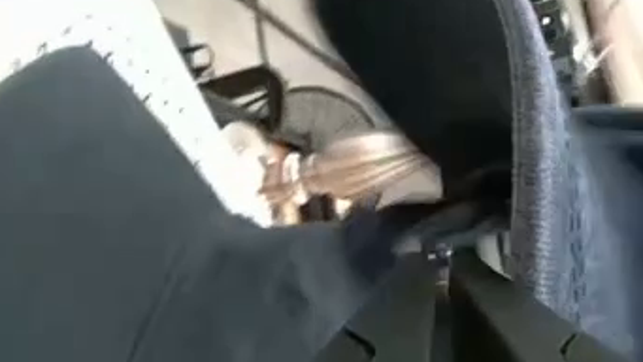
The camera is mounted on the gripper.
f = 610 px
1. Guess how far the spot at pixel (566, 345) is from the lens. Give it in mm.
approximately 68 millimetres
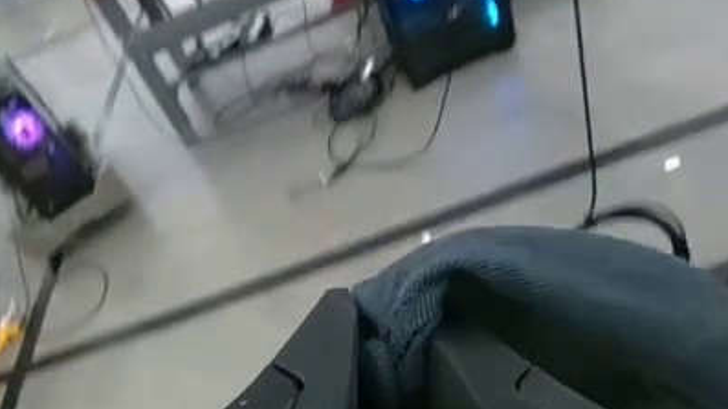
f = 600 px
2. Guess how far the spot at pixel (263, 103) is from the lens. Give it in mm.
approximately 2740 millimetres
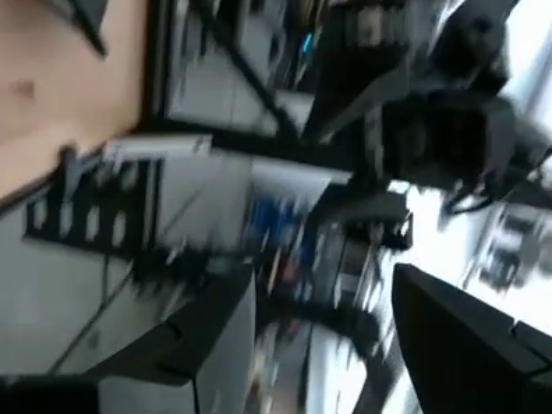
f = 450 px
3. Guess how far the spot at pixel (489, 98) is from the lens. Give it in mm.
approximately 318 millimetres
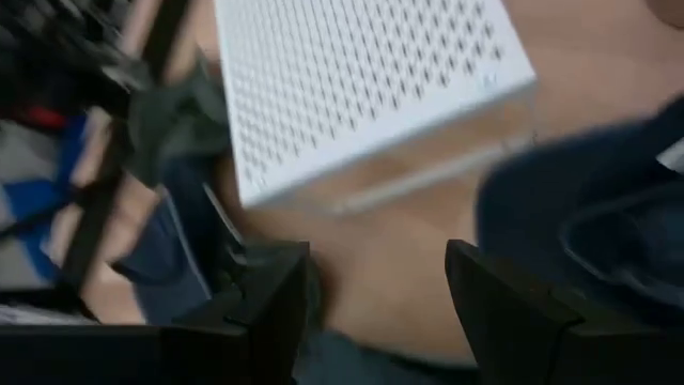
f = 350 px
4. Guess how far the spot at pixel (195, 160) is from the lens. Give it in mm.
approximately 432 millimetres
